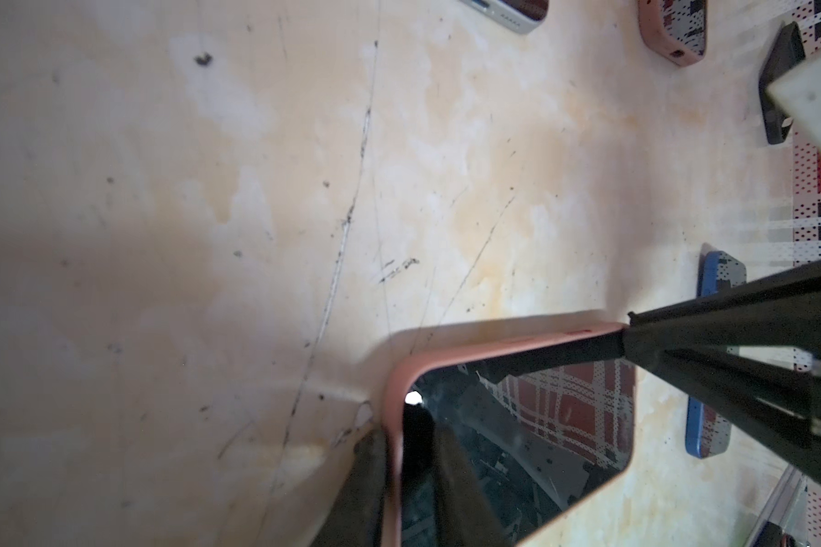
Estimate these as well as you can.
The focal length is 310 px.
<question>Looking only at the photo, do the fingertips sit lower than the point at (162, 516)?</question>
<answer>no</answer>
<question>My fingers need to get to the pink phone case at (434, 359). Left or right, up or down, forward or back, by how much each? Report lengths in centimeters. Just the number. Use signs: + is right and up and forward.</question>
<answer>[+1.0, +1.7, +1.8]</answer>
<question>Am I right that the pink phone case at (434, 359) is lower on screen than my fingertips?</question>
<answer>no</answer>
